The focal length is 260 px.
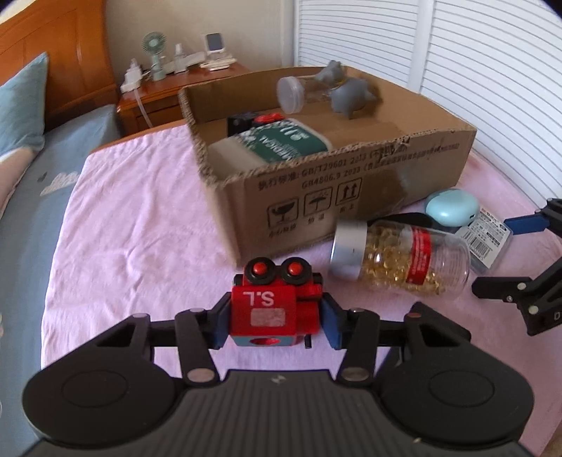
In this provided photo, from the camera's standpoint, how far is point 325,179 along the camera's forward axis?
0.149m

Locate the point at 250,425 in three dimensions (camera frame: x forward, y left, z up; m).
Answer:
(0.044, 0.006, -0.039)

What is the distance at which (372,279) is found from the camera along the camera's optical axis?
0.151 m

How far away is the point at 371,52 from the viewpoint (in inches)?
25.43

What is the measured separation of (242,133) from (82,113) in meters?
0.944

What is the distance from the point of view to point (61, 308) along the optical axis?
15.3cm

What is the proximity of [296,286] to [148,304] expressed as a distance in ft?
0.347

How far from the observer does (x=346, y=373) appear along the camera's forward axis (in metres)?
0.061

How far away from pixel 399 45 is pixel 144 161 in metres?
0.715

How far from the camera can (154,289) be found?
170mm

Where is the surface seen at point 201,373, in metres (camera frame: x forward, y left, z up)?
(0.060, 0.020, -0.036)

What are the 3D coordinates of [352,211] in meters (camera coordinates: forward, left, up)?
(0.183, -0.053, 0.018)

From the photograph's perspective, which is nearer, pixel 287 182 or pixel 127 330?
pixel 127 330

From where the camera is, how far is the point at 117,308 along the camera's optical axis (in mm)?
158

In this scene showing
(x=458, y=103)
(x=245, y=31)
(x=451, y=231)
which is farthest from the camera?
(x=245, y=31)

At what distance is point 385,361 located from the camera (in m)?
0.127

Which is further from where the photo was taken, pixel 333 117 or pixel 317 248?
pixel 333 117

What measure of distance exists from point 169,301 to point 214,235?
6.5 centimetres

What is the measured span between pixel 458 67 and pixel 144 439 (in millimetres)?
691

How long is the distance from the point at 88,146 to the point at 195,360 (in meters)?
0.702

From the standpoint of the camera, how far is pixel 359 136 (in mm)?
277

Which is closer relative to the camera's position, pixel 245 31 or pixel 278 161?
pixel 278 161

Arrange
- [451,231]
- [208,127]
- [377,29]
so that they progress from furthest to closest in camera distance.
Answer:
[377,29] > [208,127] > [451,231]
